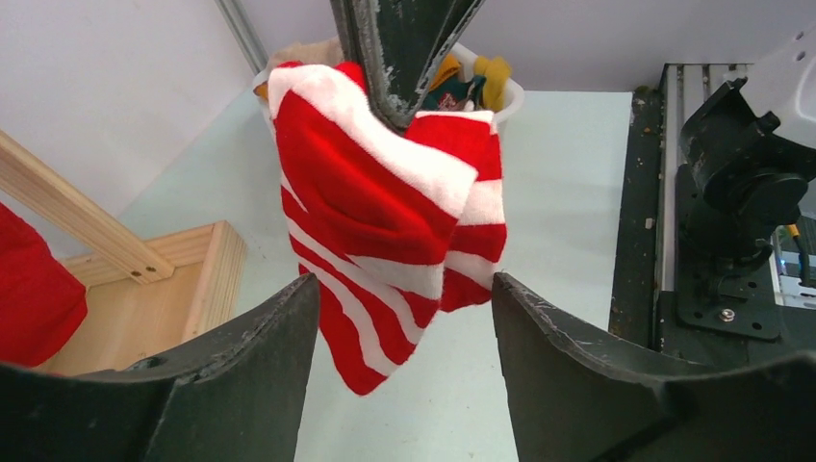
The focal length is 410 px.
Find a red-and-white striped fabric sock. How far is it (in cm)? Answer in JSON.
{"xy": [395, 212], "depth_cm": 12.1}
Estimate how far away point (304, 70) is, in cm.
11.9
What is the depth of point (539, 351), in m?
0.095
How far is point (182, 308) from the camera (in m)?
0.486
